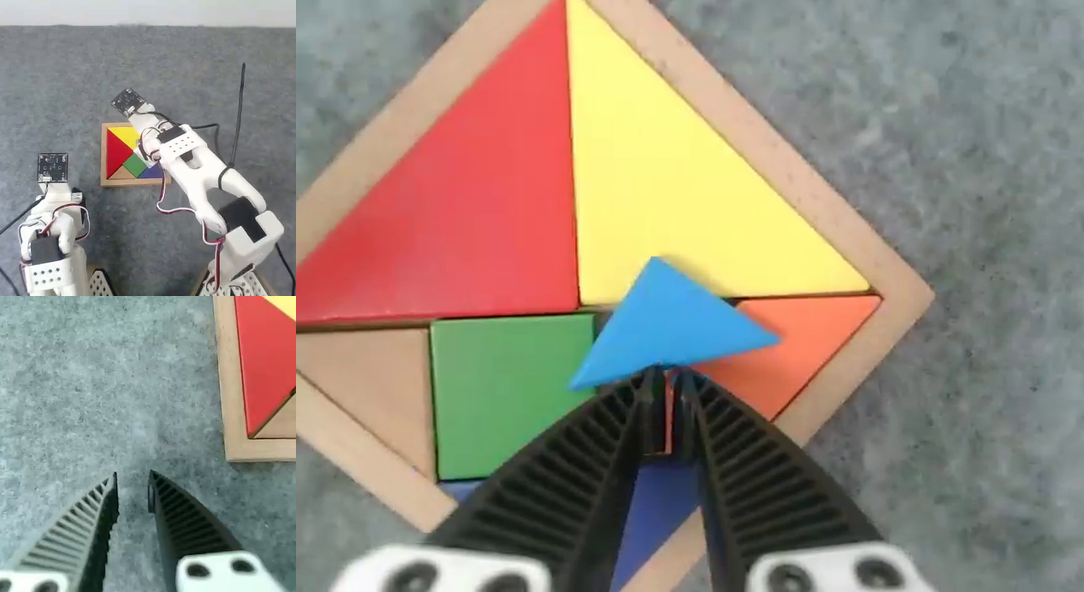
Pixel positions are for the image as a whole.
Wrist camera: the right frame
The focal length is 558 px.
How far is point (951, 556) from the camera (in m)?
0.152
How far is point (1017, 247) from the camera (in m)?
0.148
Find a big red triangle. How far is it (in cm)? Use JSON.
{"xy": [469, 210], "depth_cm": 12.7}
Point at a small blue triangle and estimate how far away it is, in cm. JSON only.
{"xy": [665, 322], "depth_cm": 13.1}
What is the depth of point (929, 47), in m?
0.142
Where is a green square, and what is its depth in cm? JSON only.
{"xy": [513, 389], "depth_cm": 13.1}
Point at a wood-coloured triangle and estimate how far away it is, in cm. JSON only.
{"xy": [365, 383], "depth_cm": 12.8}
